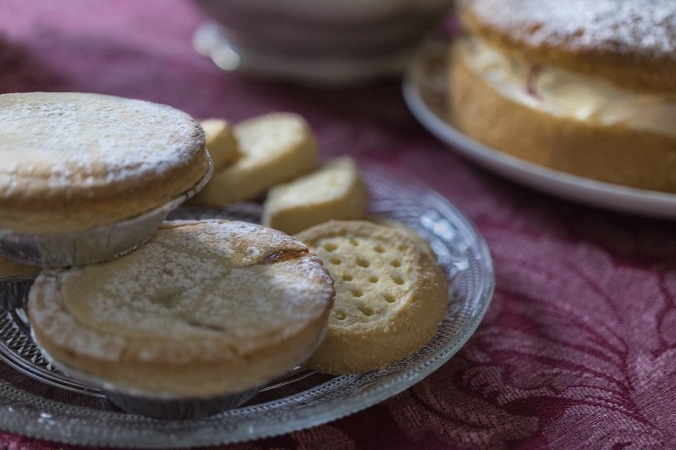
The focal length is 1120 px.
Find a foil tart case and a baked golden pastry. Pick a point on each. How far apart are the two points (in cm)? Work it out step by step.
Foil tart case: at (174, 401), depth ≈ 26.6 cm
Baked golden pastry: at (185, 310), depth ≈ 27.7 cm
Offset across the image ≈ 2.1 cm
Depth offset = 27.7 − 26.6 = 1.1 cm
Distance = √(offset across the image² + depth offset²) = √(2.1² + 1.1²) = 2.4 cm
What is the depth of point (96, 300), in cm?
27.7
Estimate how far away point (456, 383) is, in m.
0.318
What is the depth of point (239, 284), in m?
0.288
